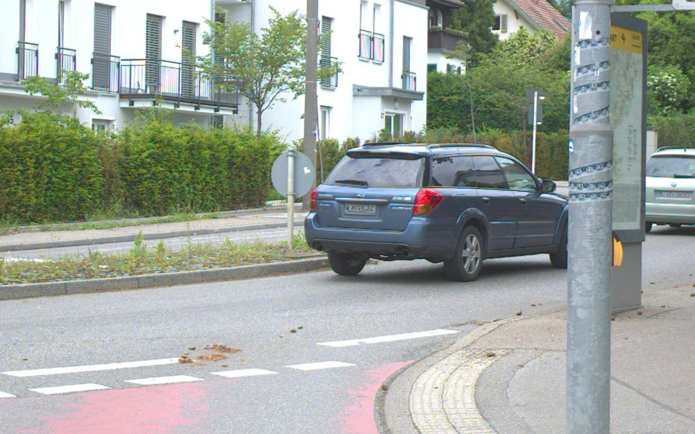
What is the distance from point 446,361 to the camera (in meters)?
13.0

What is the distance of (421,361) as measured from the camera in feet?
42.8

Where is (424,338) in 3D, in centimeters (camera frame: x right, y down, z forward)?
(62, 97, 1443)

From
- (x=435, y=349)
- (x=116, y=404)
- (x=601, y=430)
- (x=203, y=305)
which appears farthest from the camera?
(x=203, y=305)

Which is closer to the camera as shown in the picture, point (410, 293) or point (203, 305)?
point (203, 305)

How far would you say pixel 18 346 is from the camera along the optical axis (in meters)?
13.5

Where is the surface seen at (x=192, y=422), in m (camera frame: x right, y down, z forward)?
(-0.87, 1.14, 10.06)

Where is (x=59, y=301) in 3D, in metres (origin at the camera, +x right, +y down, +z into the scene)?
(-2.76, 0.81, 17.16)

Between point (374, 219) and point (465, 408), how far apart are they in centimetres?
814

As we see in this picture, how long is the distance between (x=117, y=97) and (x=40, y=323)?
33.2m

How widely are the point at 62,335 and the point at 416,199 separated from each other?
5632mm

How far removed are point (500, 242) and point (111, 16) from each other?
2905cm

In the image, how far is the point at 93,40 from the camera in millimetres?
46754

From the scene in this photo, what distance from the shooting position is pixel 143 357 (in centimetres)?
1291

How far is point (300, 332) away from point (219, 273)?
4835 millimetres

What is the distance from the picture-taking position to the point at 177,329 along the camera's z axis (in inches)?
582

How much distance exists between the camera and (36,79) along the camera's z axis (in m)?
44.6

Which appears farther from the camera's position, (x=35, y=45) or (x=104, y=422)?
(x=35, y=45)

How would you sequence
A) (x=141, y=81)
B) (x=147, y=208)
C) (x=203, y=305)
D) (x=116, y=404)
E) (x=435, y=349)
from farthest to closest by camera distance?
1. (x=141, y=81)
2. (x=147, y=208)
3. (x=203, y=305)
4. (x=435, y=349)
5. (x=116, y=404)

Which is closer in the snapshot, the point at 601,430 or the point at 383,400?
the point at 601,430

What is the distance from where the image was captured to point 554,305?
56.6 feet

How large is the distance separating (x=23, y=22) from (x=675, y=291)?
27.7 m

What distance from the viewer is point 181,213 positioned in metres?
37.0
